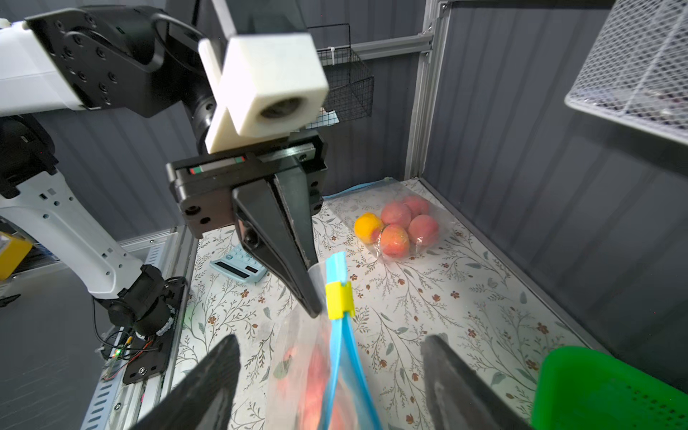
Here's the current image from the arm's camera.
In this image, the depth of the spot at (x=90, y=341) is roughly 49 centimetres.
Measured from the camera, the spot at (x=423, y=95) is 70 centimetres away.
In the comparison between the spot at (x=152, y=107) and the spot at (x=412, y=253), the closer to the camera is the spot at (x=152, y=107).
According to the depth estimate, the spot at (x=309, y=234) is 13 centimetres from the camera.
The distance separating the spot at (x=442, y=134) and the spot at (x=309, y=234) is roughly 69 centimetres.
